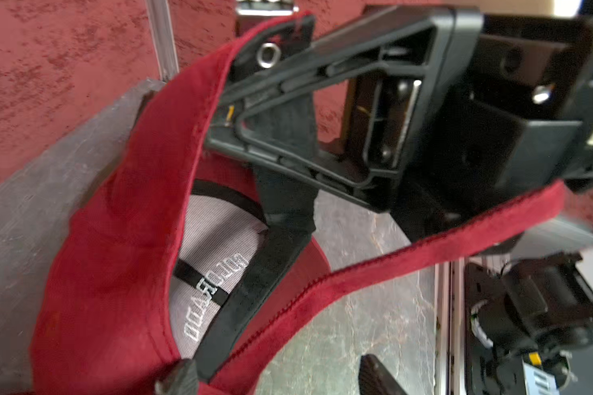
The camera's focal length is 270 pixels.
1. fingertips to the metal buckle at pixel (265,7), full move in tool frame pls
left 0.4cm / up 10.5cm / forward 4.2cm
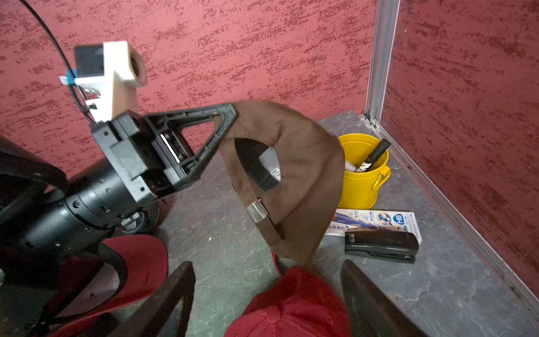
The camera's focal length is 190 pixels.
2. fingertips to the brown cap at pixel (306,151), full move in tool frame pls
right 3.7cm / up 0.9cm / forward 12.6cm
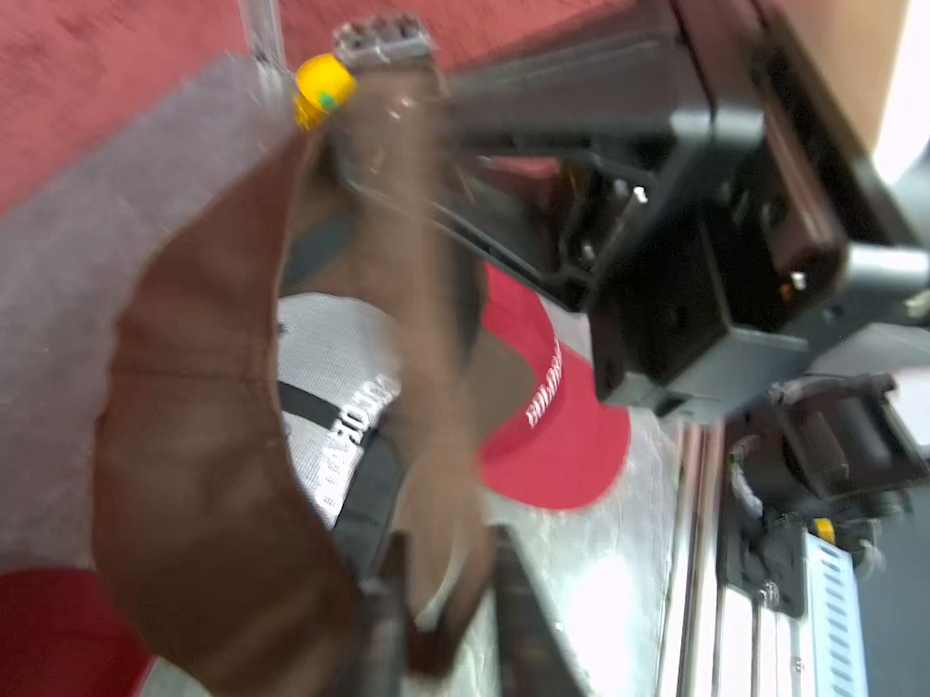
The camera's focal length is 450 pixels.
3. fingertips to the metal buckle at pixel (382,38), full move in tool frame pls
left 1.4cm / up 9.1cm / forward 4.3cm
